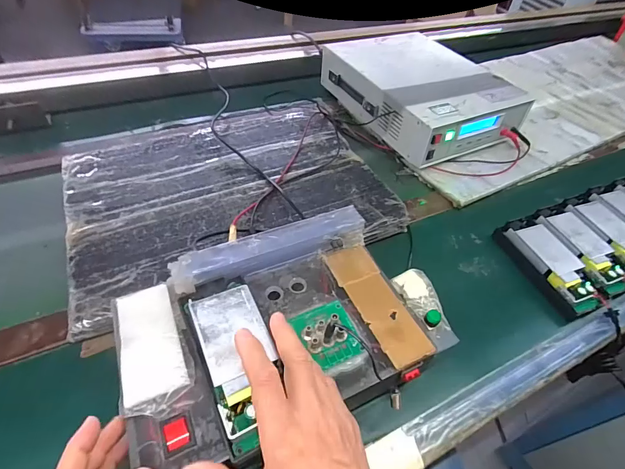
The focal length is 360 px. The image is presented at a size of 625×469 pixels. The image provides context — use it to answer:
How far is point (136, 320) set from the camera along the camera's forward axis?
1.252ft

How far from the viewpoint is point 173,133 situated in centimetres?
72.0

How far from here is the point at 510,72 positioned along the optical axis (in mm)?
990

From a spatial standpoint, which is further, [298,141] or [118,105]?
[118,105]

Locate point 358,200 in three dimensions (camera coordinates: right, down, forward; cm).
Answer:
(7.9, -5.8, 59.9)

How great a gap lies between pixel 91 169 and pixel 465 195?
0.648 m

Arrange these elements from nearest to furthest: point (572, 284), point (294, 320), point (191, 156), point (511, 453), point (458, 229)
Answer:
1. point (294, 320)
2. point (572, 284)
3. point (458, 229)
4. point (191, 156)
5. point (511, 453)

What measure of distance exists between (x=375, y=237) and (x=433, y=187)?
0.644ft

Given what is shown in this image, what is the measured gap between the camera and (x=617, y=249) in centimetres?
54.4

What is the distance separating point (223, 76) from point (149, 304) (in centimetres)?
62.6

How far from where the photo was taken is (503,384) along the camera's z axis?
413mm

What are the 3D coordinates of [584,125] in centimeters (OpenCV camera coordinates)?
(66.5, -26.6, 83.8)

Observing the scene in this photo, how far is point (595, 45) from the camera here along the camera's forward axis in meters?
1.128

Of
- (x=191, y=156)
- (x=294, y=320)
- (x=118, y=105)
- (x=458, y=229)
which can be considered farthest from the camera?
(x=118, y=105)

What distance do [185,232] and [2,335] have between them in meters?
0.236

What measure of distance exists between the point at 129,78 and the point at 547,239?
0.870 m

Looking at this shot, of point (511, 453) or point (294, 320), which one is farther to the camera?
point (511, 453)

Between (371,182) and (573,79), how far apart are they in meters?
0.841

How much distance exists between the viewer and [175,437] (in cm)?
31.0

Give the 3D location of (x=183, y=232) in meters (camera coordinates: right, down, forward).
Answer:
(-0.187, -0.002, 0.534)

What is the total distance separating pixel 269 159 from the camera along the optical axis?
66.4 cm

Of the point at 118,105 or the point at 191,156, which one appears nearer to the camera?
the point at 191,156

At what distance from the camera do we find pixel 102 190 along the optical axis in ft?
1.939
